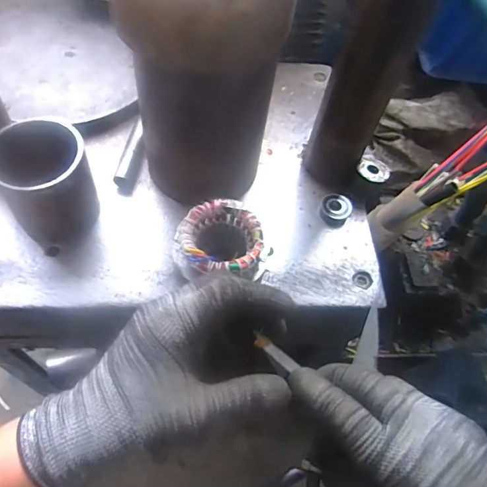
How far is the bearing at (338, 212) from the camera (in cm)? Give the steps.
Endpoints: (336, 194), (336, 227)
True span ~ 3.9 cm
Span in the image = 227 - 194 = 33 px
Focal length ~ 420 px
Distance from the camera = focal length * true span / span in the image = 420 * 3.9 / 33 = 49.6 cm
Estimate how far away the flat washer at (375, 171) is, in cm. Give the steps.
Endpoints: (357, 171), (390, 171)
True span ~ 3.8 cm
Span in the image = 390 - 357 = 33 px
Distance from the camera = focal length * true span / span in the image = 420 * 3.8 / 33 = 48.4 cm
